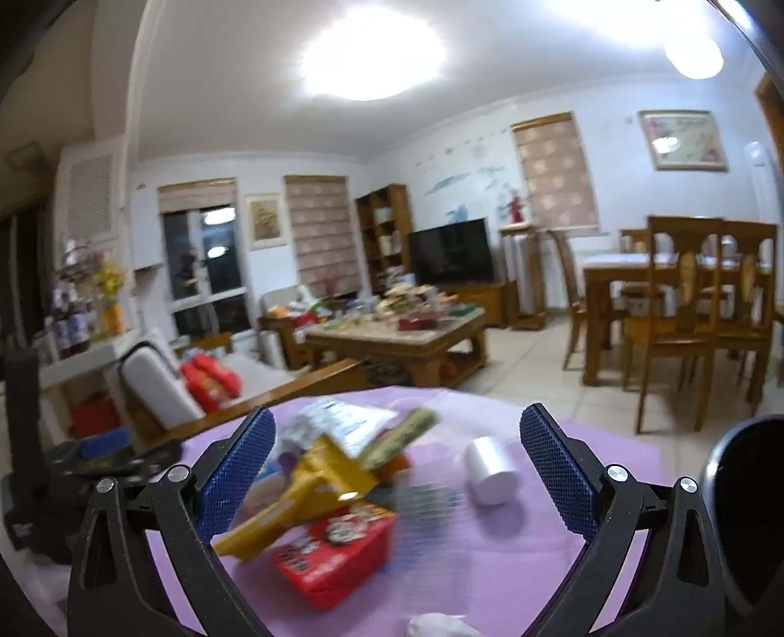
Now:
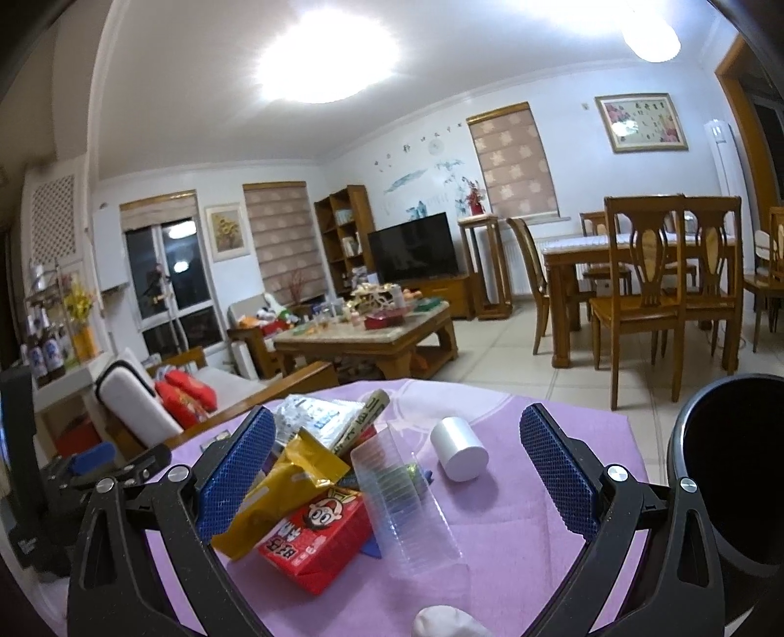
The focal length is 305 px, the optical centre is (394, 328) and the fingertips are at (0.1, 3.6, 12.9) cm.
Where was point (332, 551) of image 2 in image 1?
[349, 570]
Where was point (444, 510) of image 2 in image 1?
[469, 534]
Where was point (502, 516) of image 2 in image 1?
[528, 546]
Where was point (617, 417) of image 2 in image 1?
[639, 442]
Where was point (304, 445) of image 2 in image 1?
[330, 451]
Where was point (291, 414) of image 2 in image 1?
[319, 416]
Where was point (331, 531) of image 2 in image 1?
[352, 550]
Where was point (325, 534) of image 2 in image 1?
[344, 552]
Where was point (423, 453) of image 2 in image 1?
[452, 471]
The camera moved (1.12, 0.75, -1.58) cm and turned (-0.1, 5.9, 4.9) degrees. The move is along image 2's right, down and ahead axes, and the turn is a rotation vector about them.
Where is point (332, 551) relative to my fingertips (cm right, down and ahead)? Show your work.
Same point in image 1: (349, 570)
Lens distortion: too large to triangulate
Depth ≈ 16.5 cm
Right of the camera ≈ -4.3 cm
Down from the camera ≈ 15.4 cm
Offset = (right, down, depth) - fingertips = (-4.3, 15.4, 16.5) - (0.1, 3.6, 12.9) = (-4.4, 11.8, 3.6) cm
Between the fingers? no
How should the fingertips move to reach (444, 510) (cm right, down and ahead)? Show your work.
Same point in image 1: (469, 534)
Lens distortion: too large to triangulate
Depth ≈ 21.6 cm
Right of the camera ≈ 4.2 cm
Down from the camera ≈ 15.0 cm
Offset = (right, down, depth) - fingertips = (4.2, 15.0, 21.6) - (0.1, 3.6, 12.9) = (4.1, 11.4, 8.7) cm
Between the fingers? no
